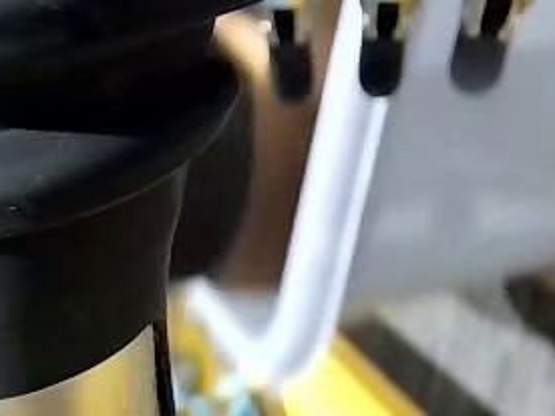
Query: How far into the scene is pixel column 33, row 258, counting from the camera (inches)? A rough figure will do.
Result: Approximately 3 in.
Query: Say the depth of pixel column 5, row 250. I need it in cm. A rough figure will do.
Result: Approximately 7 cm.
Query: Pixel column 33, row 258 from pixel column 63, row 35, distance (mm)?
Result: Approximately 26 mm.
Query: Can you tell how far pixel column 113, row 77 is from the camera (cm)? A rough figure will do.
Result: Approximately 6 cm.
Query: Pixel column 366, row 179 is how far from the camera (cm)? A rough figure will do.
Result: Approximately 38 cm.
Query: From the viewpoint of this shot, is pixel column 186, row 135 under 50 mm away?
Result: No.
